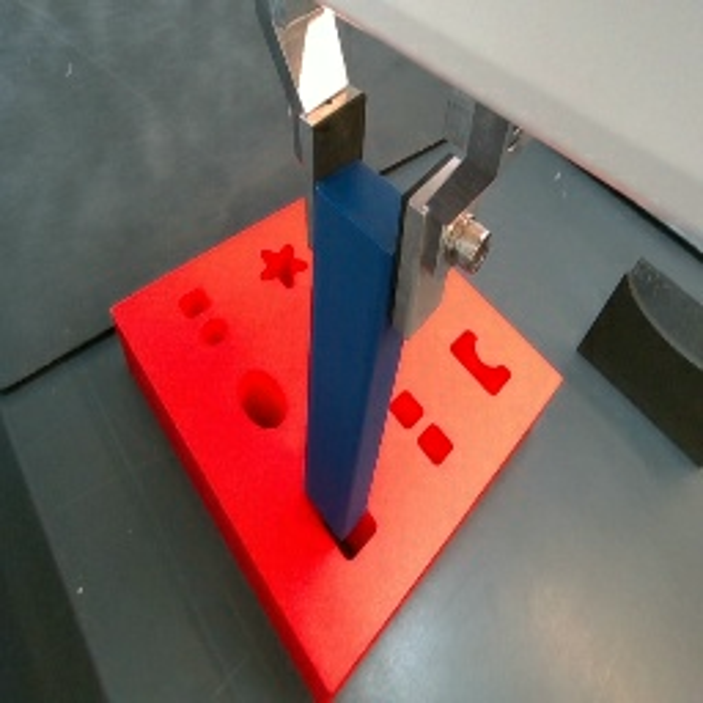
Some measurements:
- pixel (81, 196) z-depth: 31.6 centimetres.
- pixel (374, 517) depth from viewpoint: 24.1 centimetres.
- pixel (550, 350) distance from lens: 39.3 centimetres.
- camera distance difference pixel (520, 341) vs pixel (171, 556): 5.8 centimetres.
- deeper object, pixel (171, 586) vs pixel (243, 133): Pixel (243, 133).
